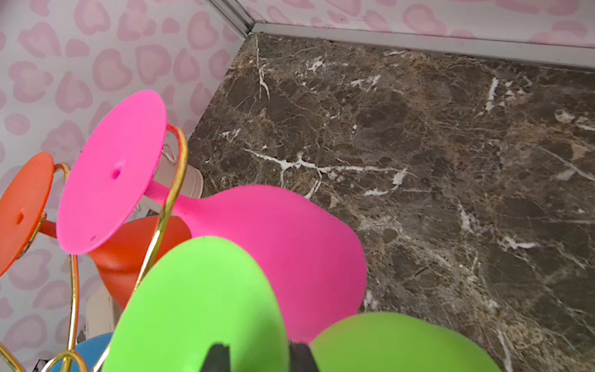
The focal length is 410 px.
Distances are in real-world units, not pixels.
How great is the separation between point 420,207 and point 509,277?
10.3cm

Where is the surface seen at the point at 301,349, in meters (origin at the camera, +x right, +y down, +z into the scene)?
(0.000, 0.032, 0.093)

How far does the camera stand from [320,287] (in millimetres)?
248

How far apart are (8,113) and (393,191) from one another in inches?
23.31

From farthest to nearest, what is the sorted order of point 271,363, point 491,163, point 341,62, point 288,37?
point 288,37, point 341,62, point 491,163, point 271,363

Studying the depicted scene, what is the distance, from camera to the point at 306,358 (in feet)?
0.297

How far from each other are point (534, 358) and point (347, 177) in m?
0.247

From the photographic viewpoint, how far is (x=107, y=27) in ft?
2.159

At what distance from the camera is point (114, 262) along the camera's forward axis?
0.266 metres

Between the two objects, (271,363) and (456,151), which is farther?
(456,151)

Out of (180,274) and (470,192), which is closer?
(180,274)

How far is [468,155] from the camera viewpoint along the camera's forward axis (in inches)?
17.88

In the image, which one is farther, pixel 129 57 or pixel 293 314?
pixel 129 57

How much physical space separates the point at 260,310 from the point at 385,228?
398 mm

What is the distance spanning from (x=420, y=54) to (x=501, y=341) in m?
0.319

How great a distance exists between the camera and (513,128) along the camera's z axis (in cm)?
43.9

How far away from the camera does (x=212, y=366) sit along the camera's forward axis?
0.087 metres

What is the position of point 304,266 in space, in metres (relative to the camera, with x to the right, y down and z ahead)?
(0.002, 0.041, 0.241)

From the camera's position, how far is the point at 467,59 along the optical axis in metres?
0.494

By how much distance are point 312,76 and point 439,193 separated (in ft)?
0.896

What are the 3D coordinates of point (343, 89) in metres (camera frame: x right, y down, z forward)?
(0.063, -0.131, 0.586)

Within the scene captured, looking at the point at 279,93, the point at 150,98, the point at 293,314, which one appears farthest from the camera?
the point at 279,93

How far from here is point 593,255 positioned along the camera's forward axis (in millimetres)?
370
